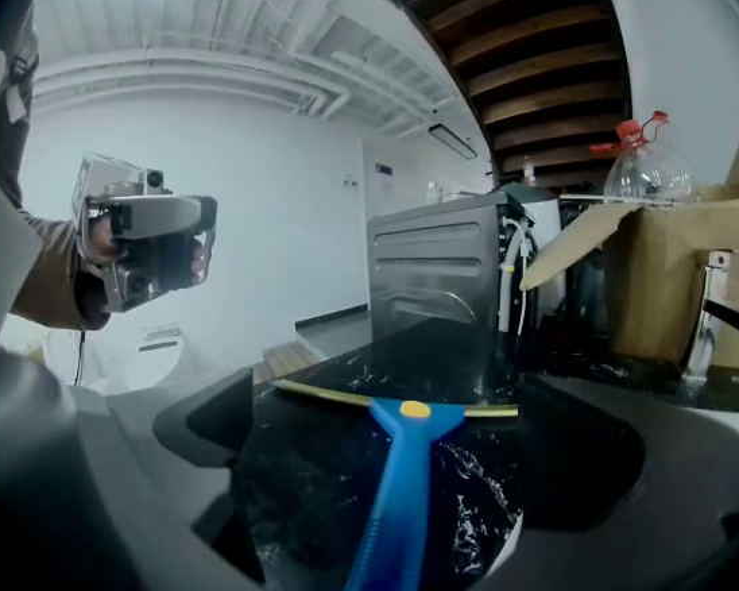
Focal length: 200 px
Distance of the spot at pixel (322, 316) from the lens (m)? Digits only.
2.184

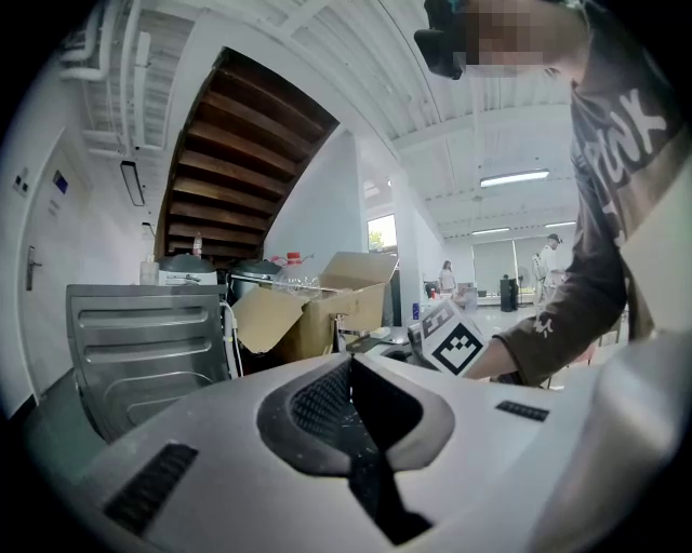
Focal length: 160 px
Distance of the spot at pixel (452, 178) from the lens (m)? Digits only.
2.372

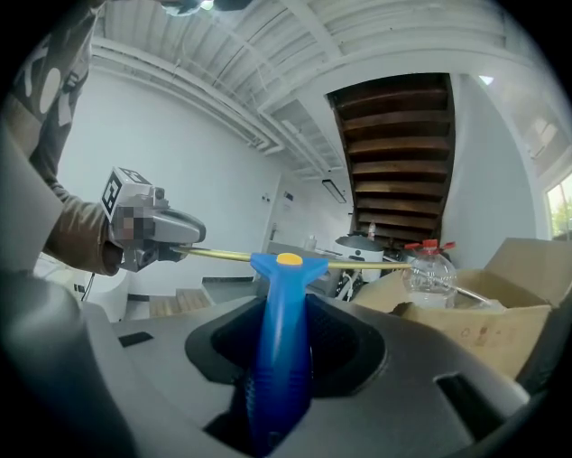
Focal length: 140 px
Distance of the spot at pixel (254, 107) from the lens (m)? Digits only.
1.555

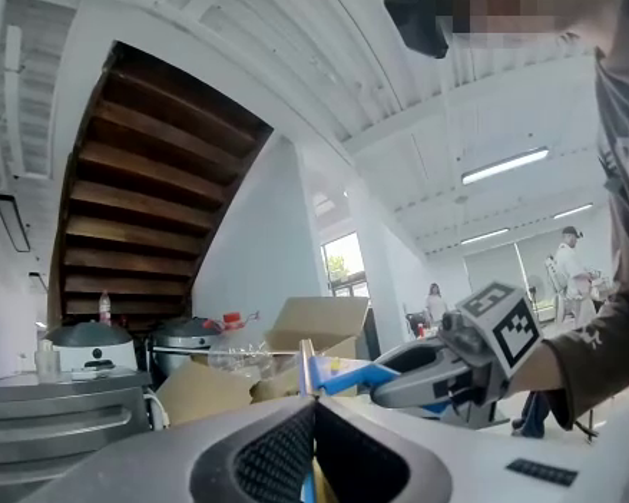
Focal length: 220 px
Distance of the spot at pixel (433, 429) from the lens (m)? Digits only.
0.053

